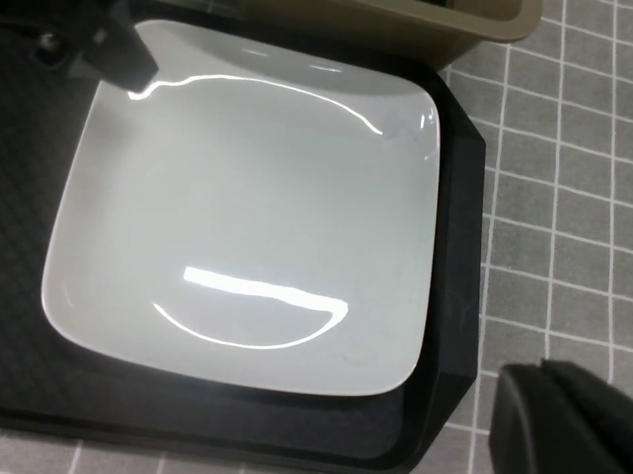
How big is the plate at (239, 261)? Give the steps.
Real size: about 24.2 cm
Edges: (70, 171), (431, 261)
Apparent size = sqrt((431 - 70)^2 + (261 - 171)^2) = 372 px
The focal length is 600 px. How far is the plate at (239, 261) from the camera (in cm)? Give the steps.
Depth = focal length * real size / apparent size = 600 * 24.2 / 372 = 39.0 cm
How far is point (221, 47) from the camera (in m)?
0.431
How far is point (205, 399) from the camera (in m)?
0.371
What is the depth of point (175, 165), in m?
0.410
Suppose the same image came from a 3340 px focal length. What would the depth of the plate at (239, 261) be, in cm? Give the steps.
Depth = focal length * real size / apparent size = 3340 * 24.2 / 372 = 217.3 cm
